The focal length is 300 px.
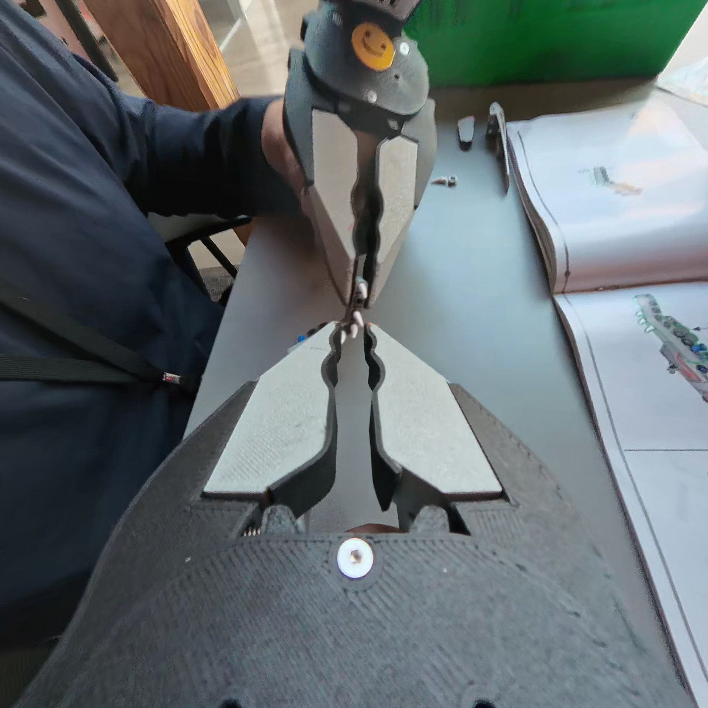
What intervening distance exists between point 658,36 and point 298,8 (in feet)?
14.521

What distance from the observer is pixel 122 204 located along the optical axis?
250mm

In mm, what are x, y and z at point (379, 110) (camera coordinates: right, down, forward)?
(14, -137, 168)

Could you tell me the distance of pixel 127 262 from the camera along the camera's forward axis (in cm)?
24.5

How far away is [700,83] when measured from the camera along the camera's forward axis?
25.3cm

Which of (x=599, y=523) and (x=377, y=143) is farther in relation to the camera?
(x=377, y=143)

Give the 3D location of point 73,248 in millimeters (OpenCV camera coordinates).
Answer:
(-198, -75, 211)

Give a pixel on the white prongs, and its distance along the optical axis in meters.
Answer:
(354, 326), 0.168 meters

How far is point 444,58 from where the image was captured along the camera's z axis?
0.305 meters

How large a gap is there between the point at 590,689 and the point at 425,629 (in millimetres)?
21

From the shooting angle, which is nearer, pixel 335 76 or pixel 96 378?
pixel 335 76

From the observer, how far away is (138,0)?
0.619 meters

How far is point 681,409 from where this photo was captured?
148 mm

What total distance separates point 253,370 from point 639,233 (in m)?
0.260

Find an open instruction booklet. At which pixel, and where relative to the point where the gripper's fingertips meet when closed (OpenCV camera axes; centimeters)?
(632, 191), offset (19.2, -9.7, 5.1)

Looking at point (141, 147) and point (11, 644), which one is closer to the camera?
point (11, 644)

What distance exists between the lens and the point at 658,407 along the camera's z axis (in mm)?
151

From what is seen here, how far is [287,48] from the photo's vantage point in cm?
263.0

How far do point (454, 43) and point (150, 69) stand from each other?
824 millimetres
